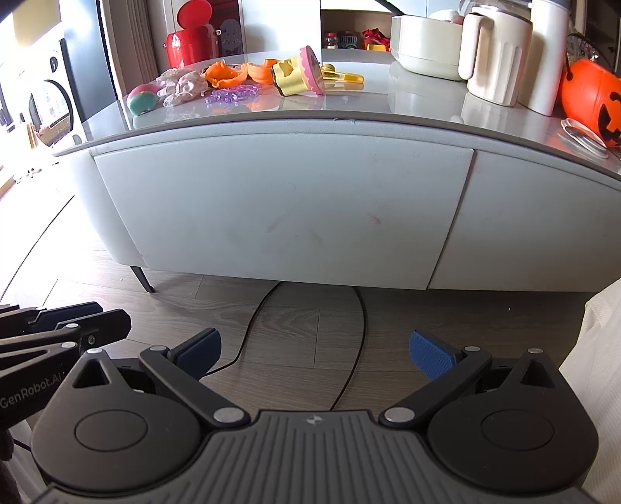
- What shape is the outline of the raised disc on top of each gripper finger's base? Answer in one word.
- Round
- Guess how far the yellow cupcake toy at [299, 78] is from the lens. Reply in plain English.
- Relative to the camera, the yellow cupcake toy at [299, 78] sits at a depth of 9.2 inches.
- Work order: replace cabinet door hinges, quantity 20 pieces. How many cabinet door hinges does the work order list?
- The work order lists 20 pieces.
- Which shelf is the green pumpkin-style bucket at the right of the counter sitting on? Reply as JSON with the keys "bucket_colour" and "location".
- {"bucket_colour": "orange, not green", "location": "on the countertop, not on a shelf"}
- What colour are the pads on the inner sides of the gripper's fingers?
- The pads on the gripper's fingers are blue.
